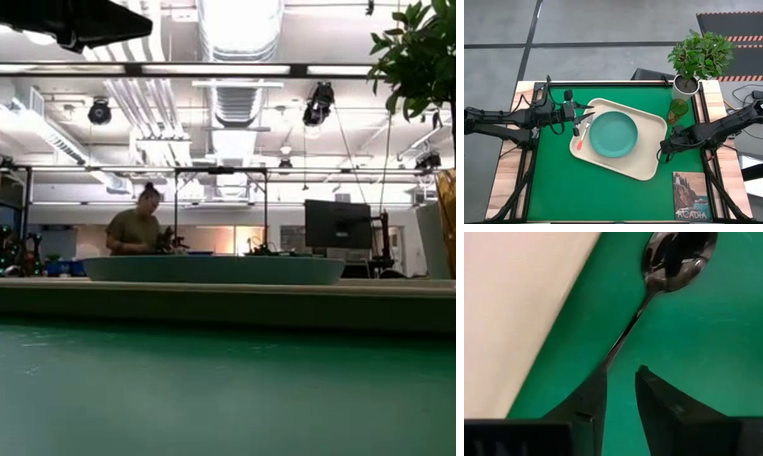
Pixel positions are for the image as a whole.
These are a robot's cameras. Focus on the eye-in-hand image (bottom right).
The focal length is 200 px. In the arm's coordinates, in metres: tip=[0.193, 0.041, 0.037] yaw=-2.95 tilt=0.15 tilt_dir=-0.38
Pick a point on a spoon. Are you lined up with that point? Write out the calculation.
Spoon: pixel (672, 260)
Going straight down, the gripper lands at: (628, 350)
Gap right in the image ≈ 0.028 m
Gap up in the image ≈ 0.064 m
Image right, in the arm's axes = (cos(yaw), sin(yaw)) = (cos(-2.95), sin(-2.95)) = (-0.982, -0.190)
Image up, in the arm's axes = (-sin(yaw), cos(yaw)) = (0.190, -0.982)
Move = gap right · image right + gap up · image up = 0.028 · (-0.982, -0.190) + 0.064 · (0.190, -0.982) = (-0.015, -0.068) m
Target = tip + move = (0.193, 0.041) + (-0.015, -0.068) = (0.178, -0.027) m
Distance to move = √((-0.015)² + (-0.068)²) = 0.070 m
Lined up (within 0.02 m)? 0.070 ≥ 0.02, so no
